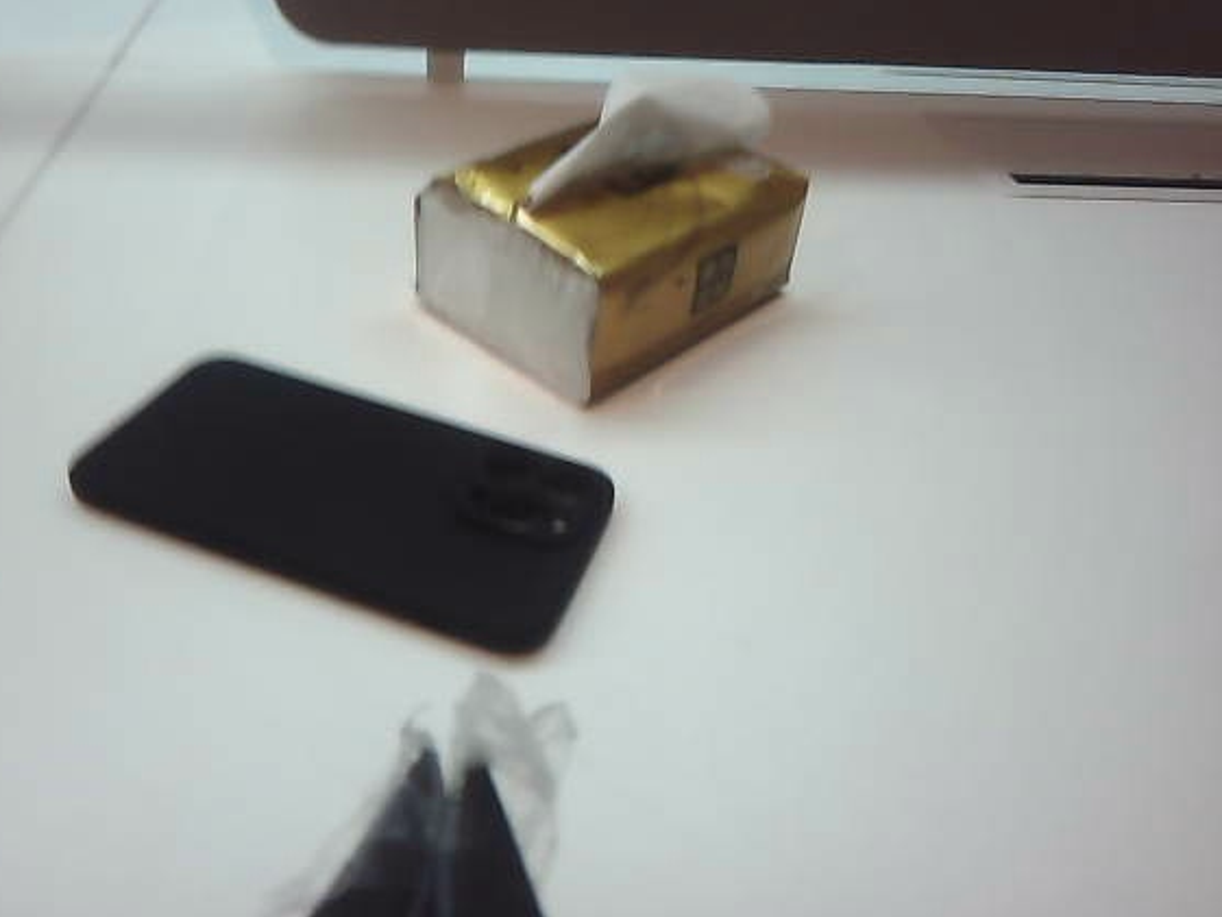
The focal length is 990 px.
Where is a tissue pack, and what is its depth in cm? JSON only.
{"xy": [591, 286], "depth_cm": 33.9}
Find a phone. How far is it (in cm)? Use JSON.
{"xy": [454, 528], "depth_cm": 30.2}
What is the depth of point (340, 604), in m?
0.288
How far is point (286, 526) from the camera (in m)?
0.299
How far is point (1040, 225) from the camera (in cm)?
51.7
